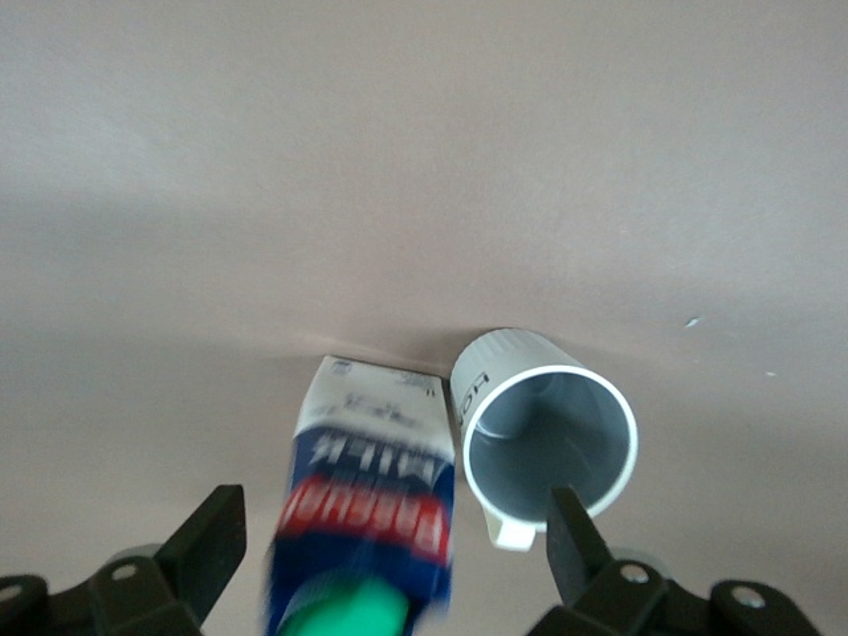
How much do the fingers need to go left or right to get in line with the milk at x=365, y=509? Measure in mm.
Left: 12mm.
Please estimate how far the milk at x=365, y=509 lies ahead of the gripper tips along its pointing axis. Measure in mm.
About 19mm.
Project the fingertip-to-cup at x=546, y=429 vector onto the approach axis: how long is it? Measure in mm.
About 151mm.
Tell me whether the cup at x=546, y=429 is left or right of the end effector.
Right.
